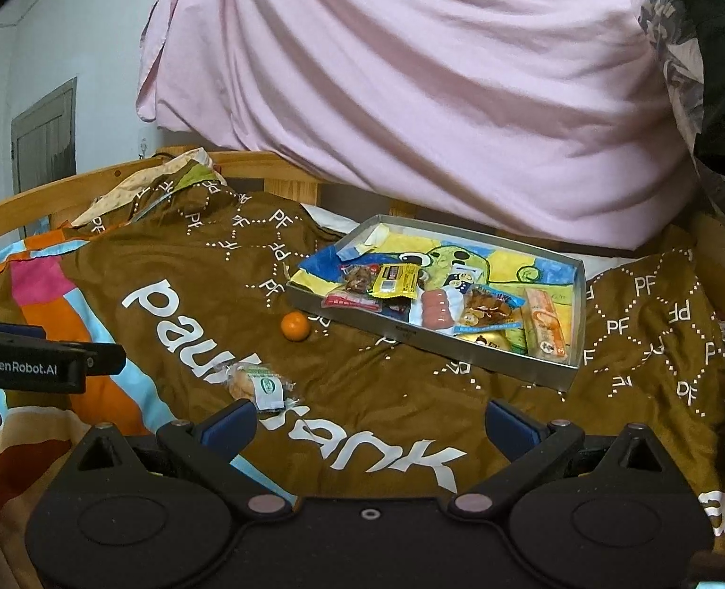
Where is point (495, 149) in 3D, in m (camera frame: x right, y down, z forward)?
(0.218, -0.243, 0.522)

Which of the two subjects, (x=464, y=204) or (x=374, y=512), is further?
(x=464, y=204)

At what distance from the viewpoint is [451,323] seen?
37.7 centimetres

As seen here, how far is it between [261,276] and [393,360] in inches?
9.15

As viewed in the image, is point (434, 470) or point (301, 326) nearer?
point (434, 470)

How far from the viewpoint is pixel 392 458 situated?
24.3cm

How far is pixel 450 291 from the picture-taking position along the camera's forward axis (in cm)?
42.2

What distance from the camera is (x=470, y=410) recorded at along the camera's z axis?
299mm

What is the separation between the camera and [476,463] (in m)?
0.225

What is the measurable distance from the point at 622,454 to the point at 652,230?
23.56 inches

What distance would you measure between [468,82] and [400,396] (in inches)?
19.30

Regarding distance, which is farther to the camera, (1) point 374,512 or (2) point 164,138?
(2) point 164,138

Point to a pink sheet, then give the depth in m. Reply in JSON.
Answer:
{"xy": [415, 109], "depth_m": 0.529}

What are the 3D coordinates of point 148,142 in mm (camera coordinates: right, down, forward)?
(-593, -433, 786)

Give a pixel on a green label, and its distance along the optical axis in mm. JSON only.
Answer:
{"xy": [256, 380], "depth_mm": 283}

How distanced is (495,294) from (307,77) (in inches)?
19.45

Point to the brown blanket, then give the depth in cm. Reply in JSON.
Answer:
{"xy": [186, 256], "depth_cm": 44.3}

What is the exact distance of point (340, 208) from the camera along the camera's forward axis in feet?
2.173

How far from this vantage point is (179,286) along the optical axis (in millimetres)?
395

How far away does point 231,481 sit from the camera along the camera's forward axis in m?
0.059
